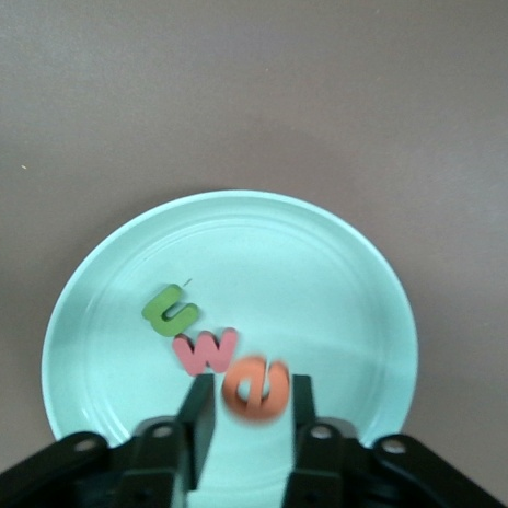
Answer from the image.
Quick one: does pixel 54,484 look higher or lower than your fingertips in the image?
lower

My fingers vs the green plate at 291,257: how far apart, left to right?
right: 1.6 cm

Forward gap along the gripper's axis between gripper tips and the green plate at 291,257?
about 8.0 cm

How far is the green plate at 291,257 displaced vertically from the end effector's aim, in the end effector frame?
up: 4.5 cm

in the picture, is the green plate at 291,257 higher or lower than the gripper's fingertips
higher

